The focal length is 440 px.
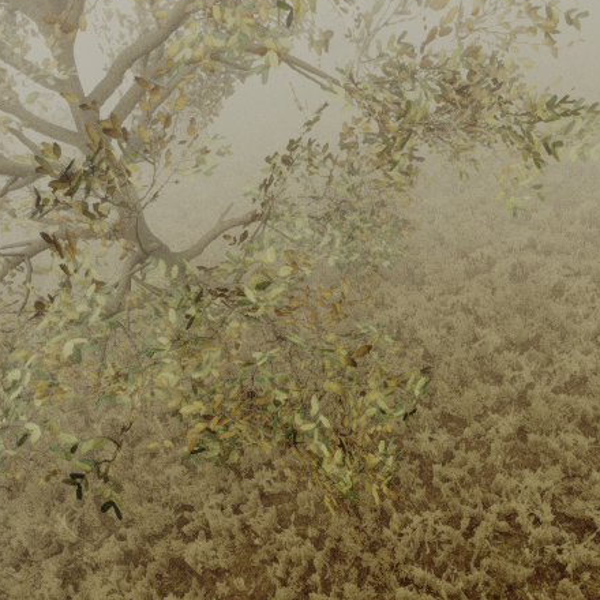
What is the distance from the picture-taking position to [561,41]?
20.8 metres

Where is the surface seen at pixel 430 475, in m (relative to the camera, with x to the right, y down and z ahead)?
(1.99, 2.65, 6.65)

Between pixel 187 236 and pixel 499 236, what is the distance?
9364mm

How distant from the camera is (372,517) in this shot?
6.25m

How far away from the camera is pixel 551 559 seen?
5447 mm

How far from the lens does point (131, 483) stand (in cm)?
712

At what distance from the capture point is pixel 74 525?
726 cm

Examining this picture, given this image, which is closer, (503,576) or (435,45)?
(503,576)

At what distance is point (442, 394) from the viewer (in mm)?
7239

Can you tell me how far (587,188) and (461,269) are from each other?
3.80 meters

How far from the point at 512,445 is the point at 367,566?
272 centimetres

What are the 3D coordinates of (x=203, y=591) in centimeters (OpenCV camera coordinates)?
(-125, 382, 596)

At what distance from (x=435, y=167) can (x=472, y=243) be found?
4290mm

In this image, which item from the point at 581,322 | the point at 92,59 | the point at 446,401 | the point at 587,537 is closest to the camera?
the point at 587,537

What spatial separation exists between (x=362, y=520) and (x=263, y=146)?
55.9 feet

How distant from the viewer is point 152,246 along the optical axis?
21.6 ft

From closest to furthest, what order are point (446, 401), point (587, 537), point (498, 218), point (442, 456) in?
point (587, 537) → point (442, 456) → point (446, 401) → point (498, 218)

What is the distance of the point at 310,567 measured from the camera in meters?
6.13

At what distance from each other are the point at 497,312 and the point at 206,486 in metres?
6.26

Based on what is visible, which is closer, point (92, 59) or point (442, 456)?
point (442, 456)

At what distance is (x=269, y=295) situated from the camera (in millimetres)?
4046
